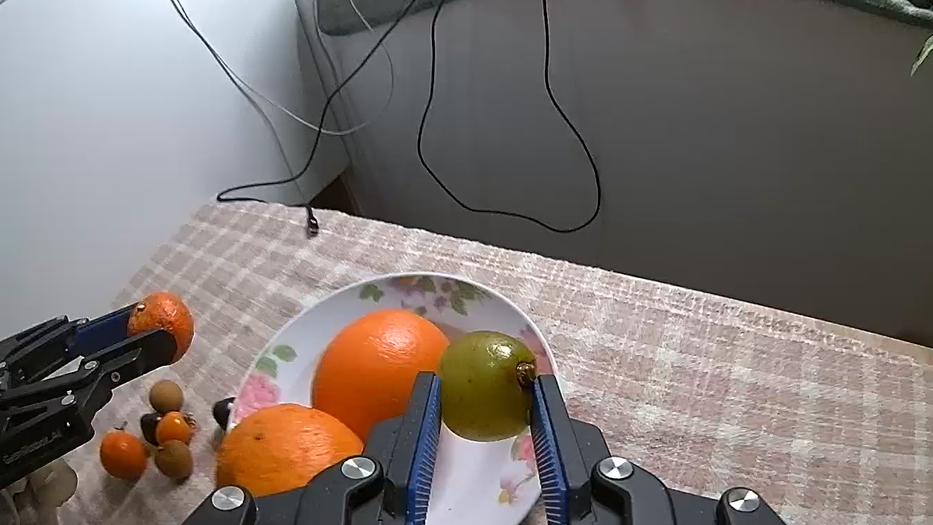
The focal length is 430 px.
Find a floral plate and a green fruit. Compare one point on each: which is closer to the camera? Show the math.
Floral plate: pixel (483, 484), depth: about 17.8 cm
Green fruit: pixel (487, 371), depth: about 11.6 cm
Depths: 11.6 < 17.8
Closer to the camera: green fruit
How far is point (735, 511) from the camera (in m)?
0.060
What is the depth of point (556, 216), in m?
0.605
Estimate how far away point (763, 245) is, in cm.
47.0
